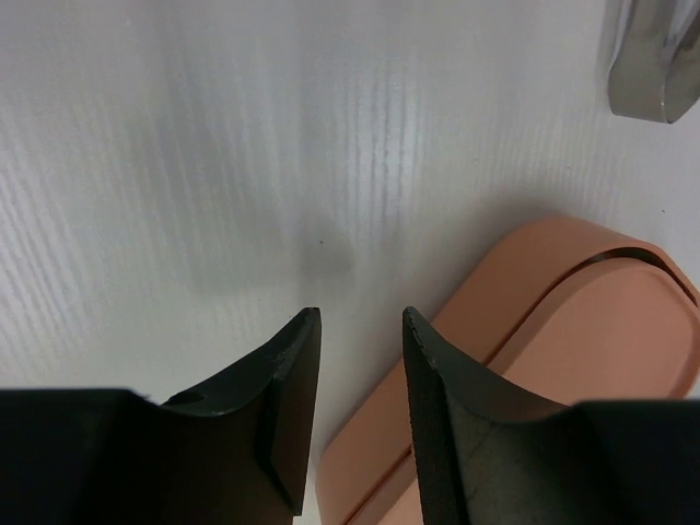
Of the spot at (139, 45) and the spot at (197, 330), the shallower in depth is the spot at (139, 45).
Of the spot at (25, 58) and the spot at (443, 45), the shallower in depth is the spot at (25, 58).
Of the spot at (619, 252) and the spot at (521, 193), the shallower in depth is the spot at (619, 252).
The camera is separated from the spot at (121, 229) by 5.6 inches.
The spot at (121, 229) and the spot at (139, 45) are 2.3 inches apart.
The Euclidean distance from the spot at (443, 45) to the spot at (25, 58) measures 5.0 inches.
